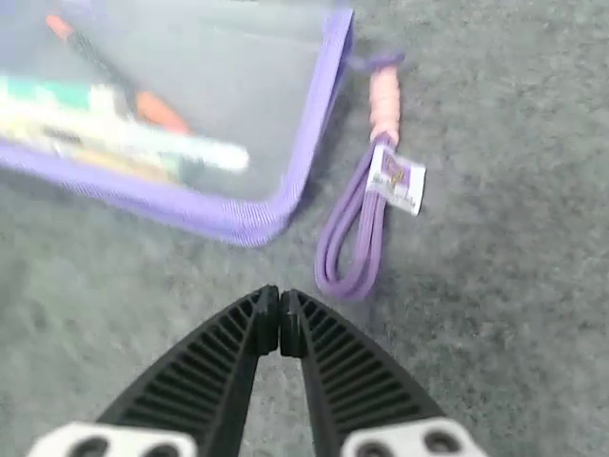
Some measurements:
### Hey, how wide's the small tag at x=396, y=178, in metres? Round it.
0.03 m

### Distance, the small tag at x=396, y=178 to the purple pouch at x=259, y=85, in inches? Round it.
4 in

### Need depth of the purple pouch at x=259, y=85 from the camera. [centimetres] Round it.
24 cm

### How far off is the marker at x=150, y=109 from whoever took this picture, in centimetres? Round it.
24 cm

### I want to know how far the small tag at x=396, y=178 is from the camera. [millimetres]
213 mm

